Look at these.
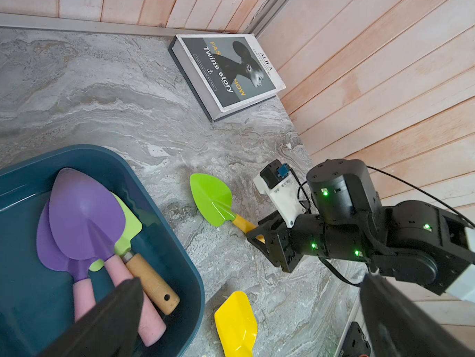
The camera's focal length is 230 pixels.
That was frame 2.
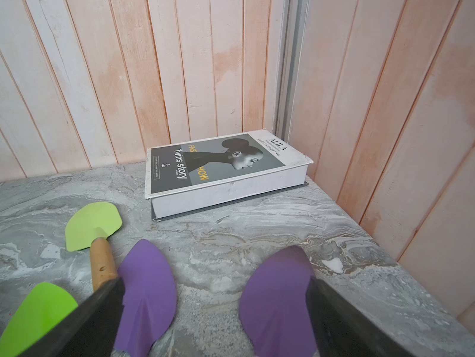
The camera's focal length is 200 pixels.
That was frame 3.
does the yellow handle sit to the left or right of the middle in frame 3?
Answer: left
